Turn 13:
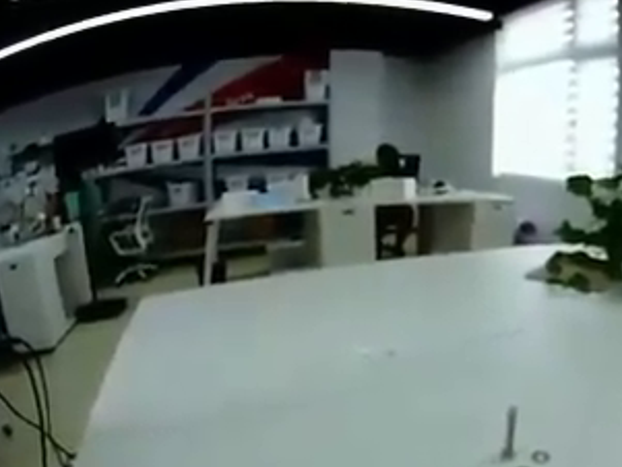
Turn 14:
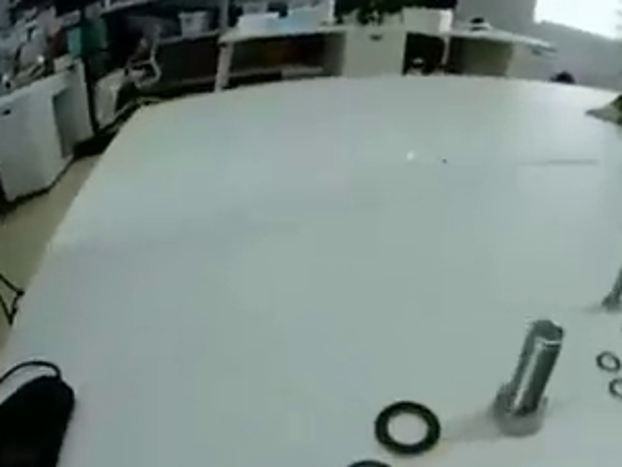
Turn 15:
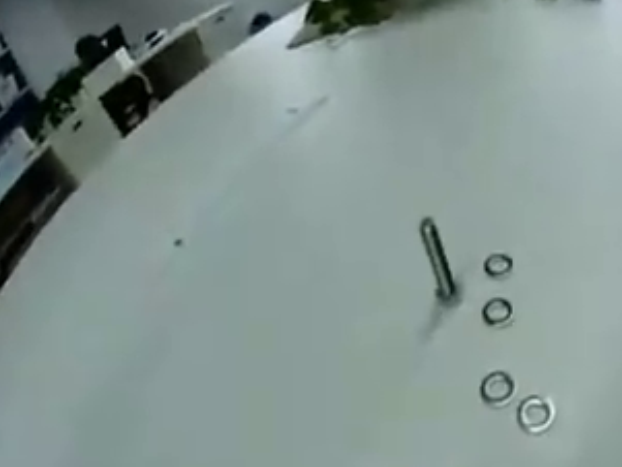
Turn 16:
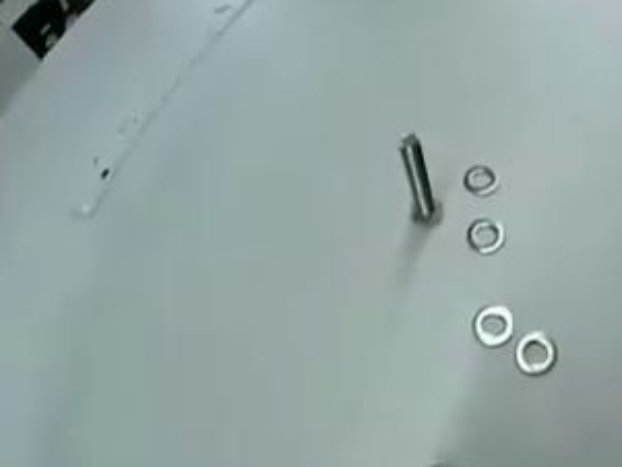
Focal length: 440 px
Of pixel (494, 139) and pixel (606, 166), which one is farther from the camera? Looking at pixel (606, 166) and pixel (494, 139), the one further back is pixel (494, 139).
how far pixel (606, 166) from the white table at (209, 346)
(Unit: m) The white table at (209, 346) lies at a distance from pixel (606, 166) of about 0.25 m.
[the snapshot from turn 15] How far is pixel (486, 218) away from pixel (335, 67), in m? The direct distance between pixel (486, 218) and pixel (335, 67) works out to 0.44 m.
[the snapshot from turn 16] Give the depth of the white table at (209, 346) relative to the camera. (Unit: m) Along the camera's viewing axis, the white table at (209, 346) is 0.24 m out.
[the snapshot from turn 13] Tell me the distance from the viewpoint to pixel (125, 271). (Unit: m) The depth of pixel (125, 271) is 4.37 m.
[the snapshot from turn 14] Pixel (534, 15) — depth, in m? The photo places pixel (534, 15) at a depth of 3.54 m.
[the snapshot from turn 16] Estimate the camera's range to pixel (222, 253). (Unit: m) The depth of pixel (222, 253) is 0.27 m.
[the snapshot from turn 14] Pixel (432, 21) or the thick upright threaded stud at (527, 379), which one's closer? Looking at the thick upright threaded stud at (527, 379) and pixel (432, 21), the camera sits closer to the thick upright threaded stud at (527, 379).
